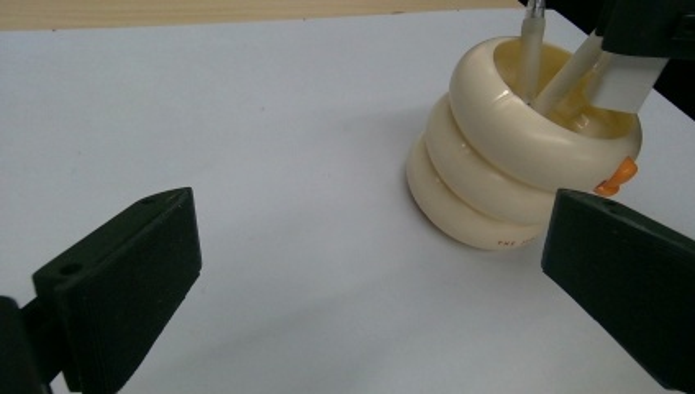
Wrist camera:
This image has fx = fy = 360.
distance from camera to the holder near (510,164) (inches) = 6.7
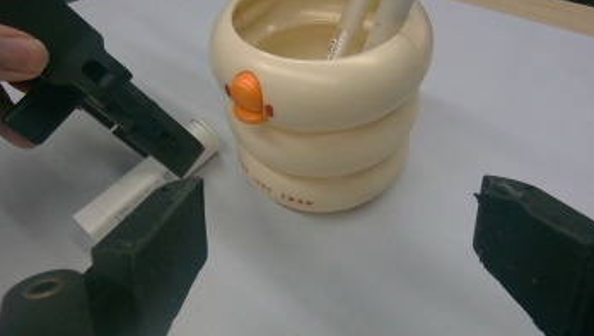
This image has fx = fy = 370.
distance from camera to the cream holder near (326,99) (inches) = 5.6
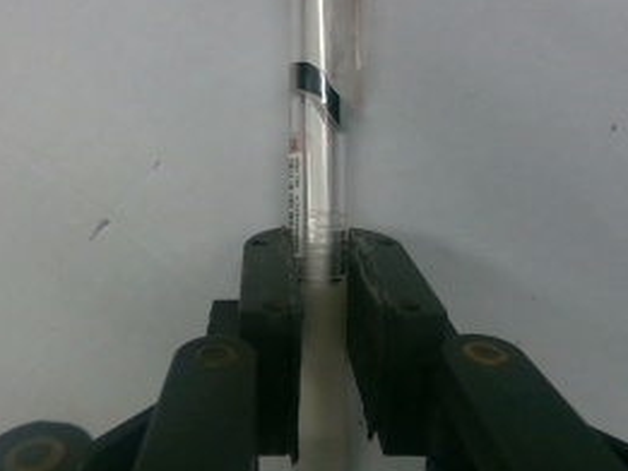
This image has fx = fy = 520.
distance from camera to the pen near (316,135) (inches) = 3.6
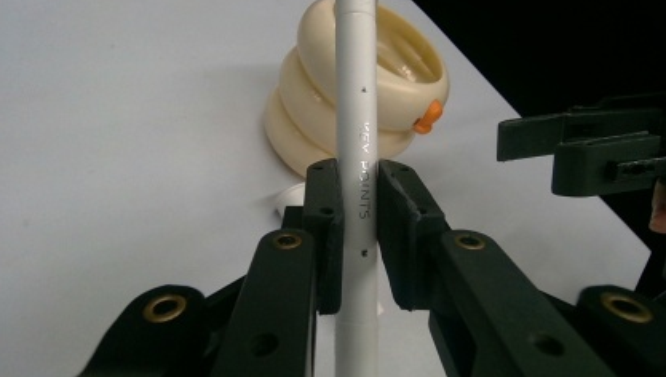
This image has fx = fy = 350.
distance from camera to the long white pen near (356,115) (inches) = 3.6
